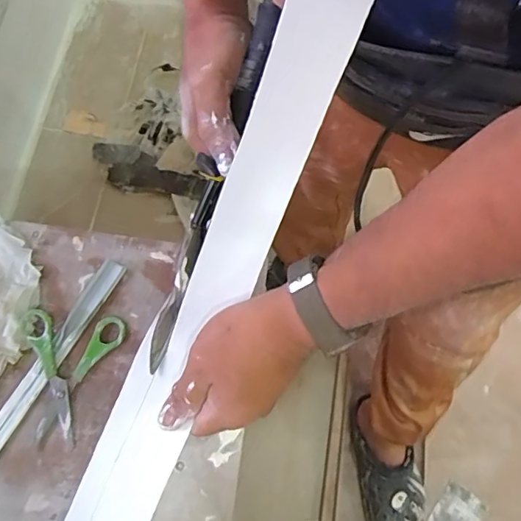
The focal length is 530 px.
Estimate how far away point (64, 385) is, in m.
0.45
